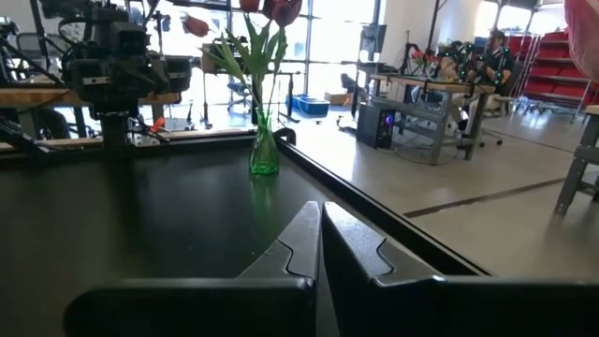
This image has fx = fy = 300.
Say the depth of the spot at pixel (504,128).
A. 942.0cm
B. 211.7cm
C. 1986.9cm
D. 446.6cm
D
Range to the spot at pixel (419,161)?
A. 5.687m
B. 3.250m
B
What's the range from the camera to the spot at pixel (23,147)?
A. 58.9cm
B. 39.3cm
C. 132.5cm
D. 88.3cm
A
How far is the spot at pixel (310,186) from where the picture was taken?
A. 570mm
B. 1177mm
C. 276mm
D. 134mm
A
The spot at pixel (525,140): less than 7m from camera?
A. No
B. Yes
B
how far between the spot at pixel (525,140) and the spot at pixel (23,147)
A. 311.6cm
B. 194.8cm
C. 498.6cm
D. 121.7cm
C
